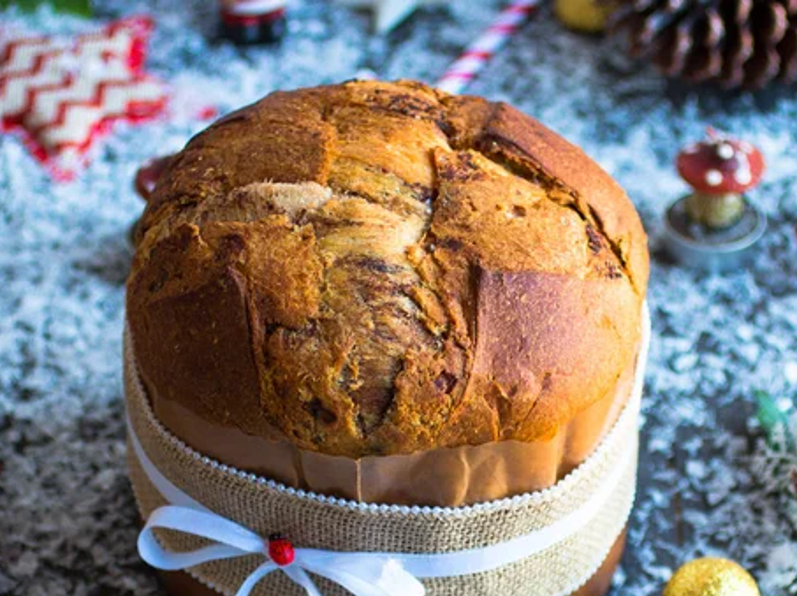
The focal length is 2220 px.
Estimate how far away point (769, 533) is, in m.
0.78
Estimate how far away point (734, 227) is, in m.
0.90
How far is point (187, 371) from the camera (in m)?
0.67
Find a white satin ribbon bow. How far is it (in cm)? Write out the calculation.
Position in the image: (345, 570)
Edges: (148, 563), (616, 489)
Span in pixels = sqrt((616 - 148)^2 + (563 - 489)^2) = 474 px
True span: about 14.8 cm
Depth = focal length * true span / span in pixels = 2220 * 14.8 / 474 = 69.3 cm
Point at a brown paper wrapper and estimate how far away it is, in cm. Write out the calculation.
Position in the image: (405, 470)
Edges: (155, 414), (588, 456)
Span in pixels = sqrt((588 - 155)^2 + (456 - 414)^2) = 435 px
True span: about 13.2 cm
Depth = focal length * true span / span in pixels = 2220 * 13.2 / 435 = 67.4 cm
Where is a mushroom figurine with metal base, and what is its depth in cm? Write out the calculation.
Position in the image: (716, 203)
Edges: (706, 268), (727, 138)
Span in pixels = sqrt((727 - 706)^2 + (268 - 138)^2) = 132 px
True span: about 5.3 cm
Depth = focal length * true span / span in pixels = 2220 * 5.3 / 132 = 89.1 cm
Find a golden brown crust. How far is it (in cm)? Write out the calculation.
Position in the image: (386, 273)
Edges: (136, 269), (646, 280)
Span in pixels = sqrt((646 - 136)^2 + (280 - 269)^2) = 510 px
True span: about 15.5 cm
Depth = focal length * true span / span in pixels = 2220 * 15.5 / 510 = 67.5 cm
